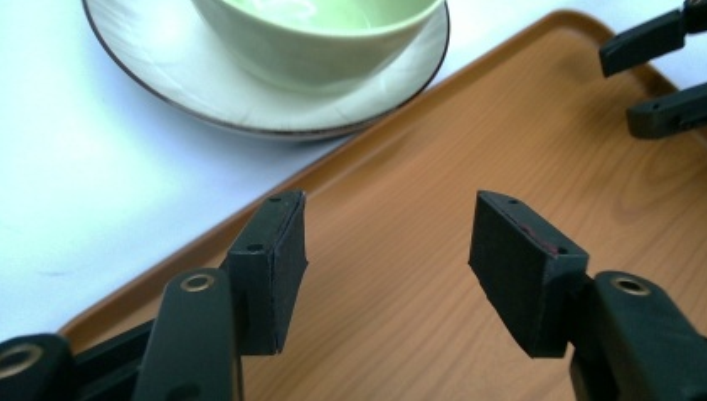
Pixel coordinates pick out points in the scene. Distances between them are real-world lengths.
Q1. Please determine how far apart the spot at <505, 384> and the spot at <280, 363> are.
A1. 116 mm

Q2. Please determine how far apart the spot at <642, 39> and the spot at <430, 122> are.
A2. 154 mm

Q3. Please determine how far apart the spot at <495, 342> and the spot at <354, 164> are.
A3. 130 mm

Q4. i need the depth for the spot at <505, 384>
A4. 188 mm

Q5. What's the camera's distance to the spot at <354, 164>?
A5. 229 mm

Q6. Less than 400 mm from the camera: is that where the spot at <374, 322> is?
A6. yes

